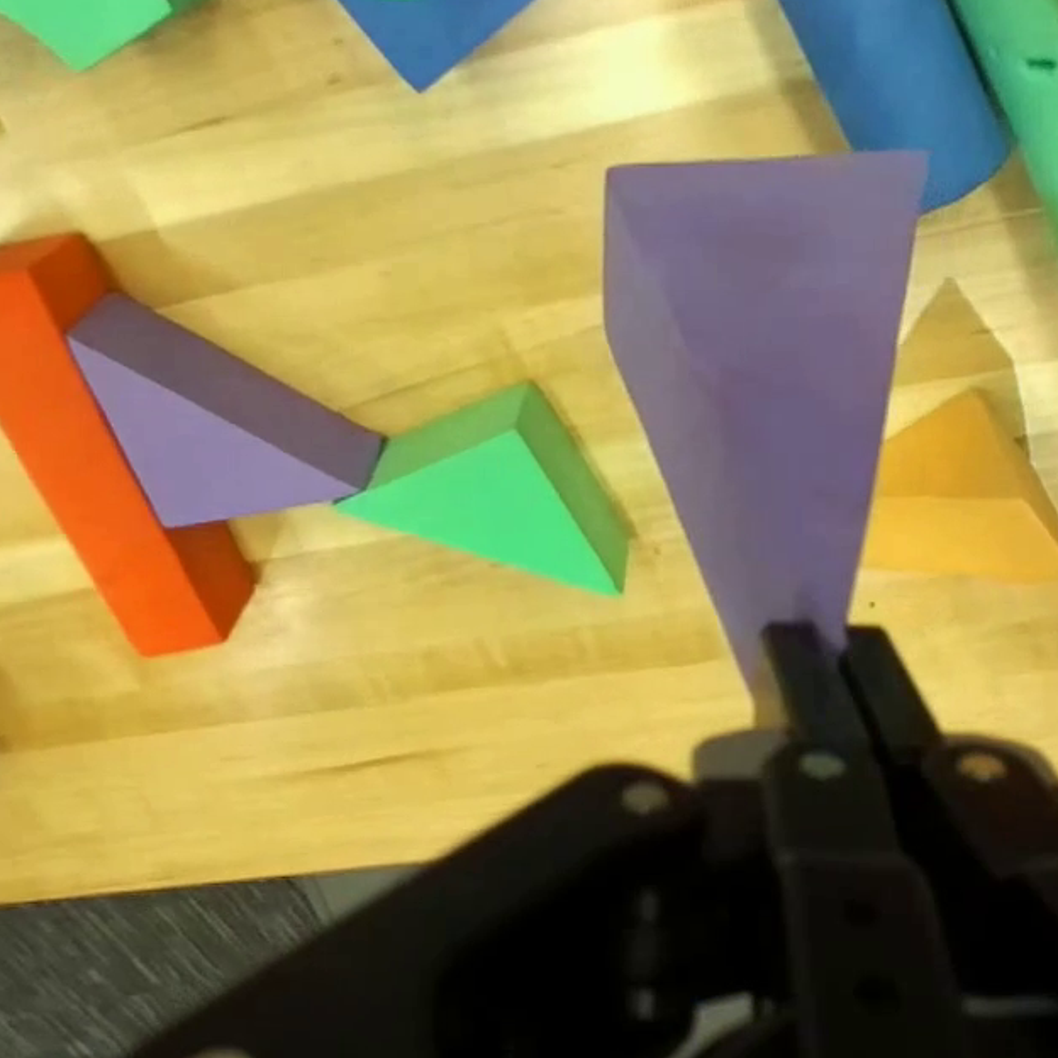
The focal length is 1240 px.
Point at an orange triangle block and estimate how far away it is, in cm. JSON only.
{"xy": [974, 490], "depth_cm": 36.6}
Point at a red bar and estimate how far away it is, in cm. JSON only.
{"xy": [83, 439], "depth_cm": 40.9}
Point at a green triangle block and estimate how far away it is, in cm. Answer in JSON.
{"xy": [490, 494], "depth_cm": 40.7}
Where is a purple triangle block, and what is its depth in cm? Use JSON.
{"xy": [219, 421], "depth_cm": 40.0}
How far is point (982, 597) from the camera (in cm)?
45.9
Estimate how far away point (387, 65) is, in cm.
36.9
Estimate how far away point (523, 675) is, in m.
0.499
